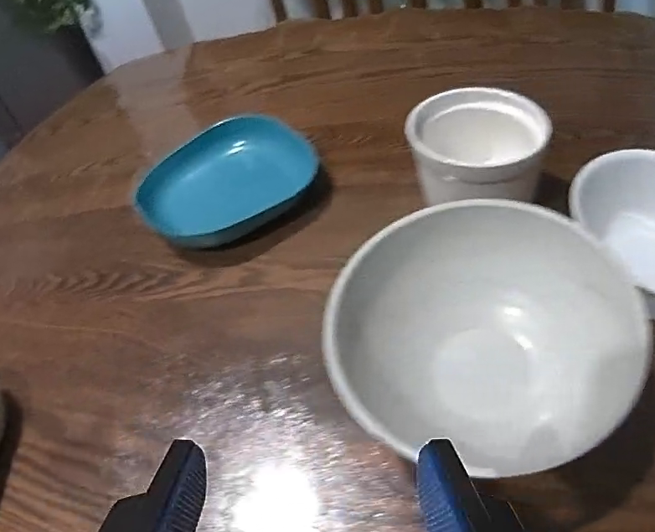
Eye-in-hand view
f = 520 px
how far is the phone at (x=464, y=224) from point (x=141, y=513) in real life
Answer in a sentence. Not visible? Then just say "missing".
missing
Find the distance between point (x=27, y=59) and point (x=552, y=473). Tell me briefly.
Straight line: 147.9 cm.
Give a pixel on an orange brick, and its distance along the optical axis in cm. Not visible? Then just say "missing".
missing
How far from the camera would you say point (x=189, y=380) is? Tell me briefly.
Estimated at 29.1 cm.
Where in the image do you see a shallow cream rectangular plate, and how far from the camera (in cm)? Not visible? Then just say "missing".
missing
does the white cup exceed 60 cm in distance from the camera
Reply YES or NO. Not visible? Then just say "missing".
NO
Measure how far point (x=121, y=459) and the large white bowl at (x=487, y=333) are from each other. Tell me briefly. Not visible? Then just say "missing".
Looks like 21.6 cm.
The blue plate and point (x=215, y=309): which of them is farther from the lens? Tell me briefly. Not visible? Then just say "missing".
The blue plate, I'd say.
